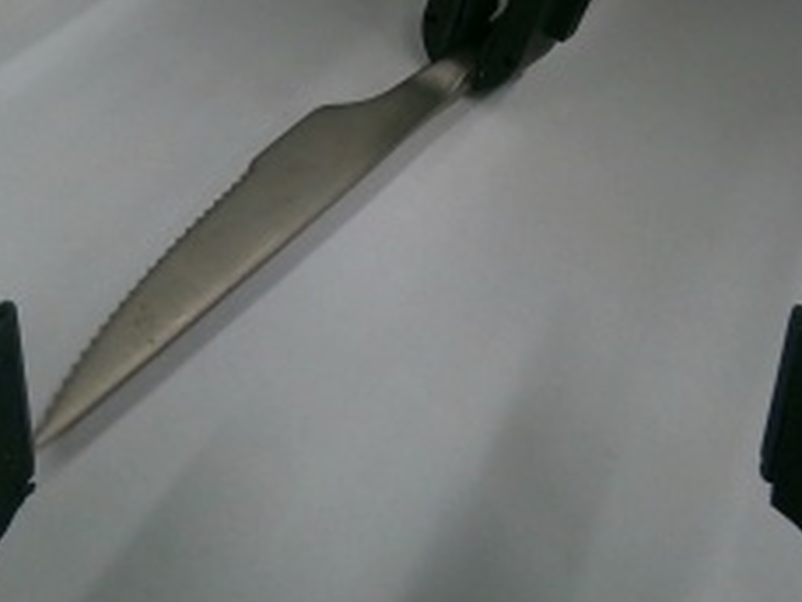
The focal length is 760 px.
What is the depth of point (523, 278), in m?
0.163
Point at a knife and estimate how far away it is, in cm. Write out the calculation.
Position in the image: (316, 162)
Endpoints: (215, 205), (266, 264)
Size in pixels = √((266 - 215)² + (264 - 205)²) = 78 px
True size ≈ 1.6 cm
Distance = focal length · true size / size in pixels = 760 · 1.6 / 78 = 15.6 cm
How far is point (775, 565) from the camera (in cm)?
13.4
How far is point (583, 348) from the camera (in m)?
0.155
